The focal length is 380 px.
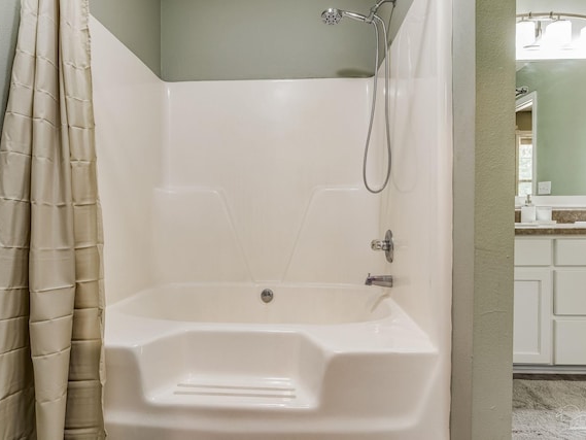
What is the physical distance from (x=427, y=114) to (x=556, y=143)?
1.98 metres

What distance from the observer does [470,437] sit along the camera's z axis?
1.02m

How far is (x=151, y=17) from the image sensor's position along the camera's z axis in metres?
2.14

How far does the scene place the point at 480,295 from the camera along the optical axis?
1.00 m

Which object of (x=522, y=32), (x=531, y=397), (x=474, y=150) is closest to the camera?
(x=474, y=150)

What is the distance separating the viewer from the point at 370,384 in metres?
1.12

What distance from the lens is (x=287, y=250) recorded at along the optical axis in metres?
2.25

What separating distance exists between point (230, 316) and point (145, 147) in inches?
41.8

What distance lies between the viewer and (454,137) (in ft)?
3.66

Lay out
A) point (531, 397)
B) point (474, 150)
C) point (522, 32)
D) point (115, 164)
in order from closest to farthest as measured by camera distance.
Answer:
point (474, 150), point (115, 164), point (531, 397), point (522, 32)

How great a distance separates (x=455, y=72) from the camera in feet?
3.61

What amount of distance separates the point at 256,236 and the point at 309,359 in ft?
3.78

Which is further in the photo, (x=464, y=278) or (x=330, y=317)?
(x=330, y=317)

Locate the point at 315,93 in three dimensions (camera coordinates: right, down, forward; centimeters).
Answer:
(13, -76, 225)

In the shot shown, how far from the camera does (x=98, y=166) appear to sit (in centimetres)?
154

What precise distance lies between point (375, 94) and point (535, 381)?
6.14 feet

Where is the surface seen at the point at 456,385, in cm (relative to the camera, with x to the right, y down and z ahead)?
(47, 48, 109)

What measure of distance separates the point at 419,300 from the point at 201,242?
1.37 m

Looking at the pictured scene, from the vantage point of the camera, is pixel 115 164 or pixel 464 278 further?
pixel 115 164

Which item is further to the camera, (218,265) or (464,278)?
(218,265)

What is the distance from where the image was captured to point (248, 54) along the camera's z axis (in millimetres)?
2277

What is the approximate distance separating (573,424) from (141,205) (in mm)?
2362

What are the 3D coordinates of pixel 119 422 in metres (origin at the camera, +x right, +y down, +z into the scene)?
(-0.52, 0.61, 1.12)
